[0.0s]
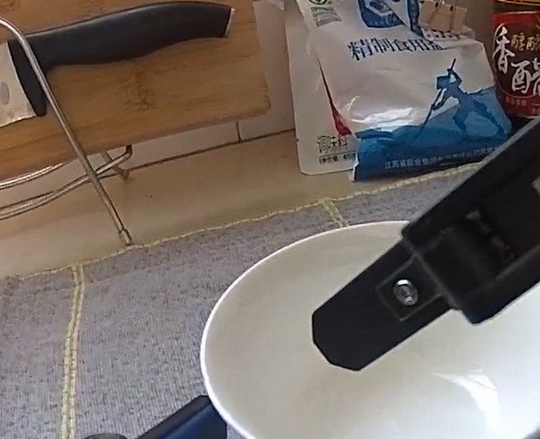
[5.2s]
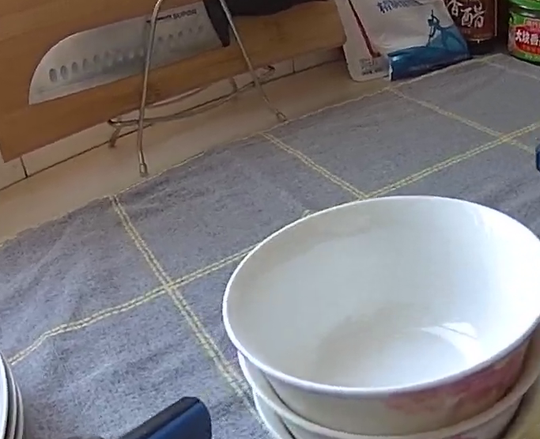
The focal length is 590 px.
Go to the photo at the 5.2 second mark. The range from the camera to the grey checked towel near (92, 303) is 0.365 m.
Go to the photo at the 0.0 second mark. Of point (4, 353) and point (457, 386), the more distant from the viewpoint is point (4, 353).
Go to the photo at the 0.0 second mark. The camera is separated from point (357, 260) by 0.205 m.
